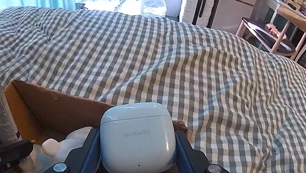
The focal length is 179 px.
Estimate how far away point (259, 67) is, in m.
0.380
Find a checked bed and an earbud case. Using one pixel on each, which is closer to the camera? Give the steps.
Checked bed: at (195, 67), depth ~ 34.5 cm
Earbud case: at (138, 139), depth ~ 10.3 cm
Compare the depths: 10.3 < 34.5
Answer: earbud case
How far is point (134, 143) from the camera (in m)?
0.102
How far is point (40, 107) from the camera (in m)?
0.205
